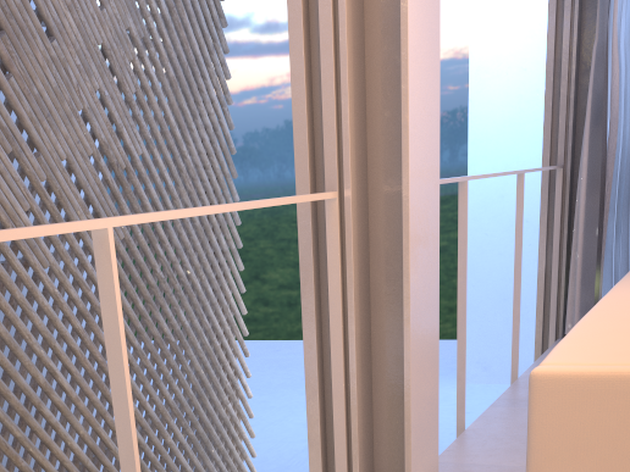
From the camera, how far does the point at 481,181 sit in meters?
9.58

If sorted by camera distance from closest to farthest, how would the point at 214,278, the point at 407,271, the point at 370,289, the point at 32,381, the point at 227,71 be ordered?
the point at 407,271
the point at 370,289
the point at 32,381
the point at 214,278
the point at 227,71

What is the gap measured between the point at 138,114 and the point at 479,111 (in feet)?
18.3

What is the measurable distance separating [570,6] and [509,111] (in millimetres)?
6404

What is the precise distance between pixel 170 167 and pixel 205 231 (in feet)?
1.59

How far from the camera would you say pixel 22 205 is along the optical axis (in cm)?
347

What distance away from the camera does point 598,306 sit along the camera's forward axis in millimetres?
1178

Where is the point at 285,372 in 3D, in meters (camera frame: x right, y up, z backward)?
(-0.31, -1.39, -10.86)

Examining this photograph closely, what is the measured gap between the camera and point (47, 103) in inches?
146

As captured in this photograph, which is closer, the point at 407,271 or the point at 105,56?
the point at 407,271

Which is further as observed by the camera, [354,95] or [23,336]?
[23,336]

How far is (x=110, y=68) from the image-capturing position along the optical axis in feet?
14.3

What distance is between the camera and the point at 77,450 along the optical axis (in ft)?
11.9

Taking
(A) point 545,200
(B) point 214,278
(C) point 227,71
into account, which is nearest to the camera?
(A) point 545,200

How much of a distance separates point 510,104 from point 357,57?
8194 millimetres

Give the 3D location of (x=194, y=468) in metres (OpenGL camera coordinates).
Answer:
(-0.59, -1.10, -4.92)

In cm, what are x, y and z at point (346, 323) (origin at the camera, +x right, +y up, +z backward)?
(4, -12, -146)

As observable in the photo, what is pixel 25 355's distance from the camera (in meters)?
3.36

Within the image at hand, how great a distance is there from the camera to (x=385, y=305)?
1499 mm

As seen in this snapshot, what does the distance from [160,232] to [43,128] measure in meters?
0.97

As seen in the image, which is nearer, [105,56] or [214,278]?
[105,56]

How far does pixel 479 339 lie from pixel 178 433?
551 centimetres

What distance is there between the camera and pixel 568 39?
10.3 ft
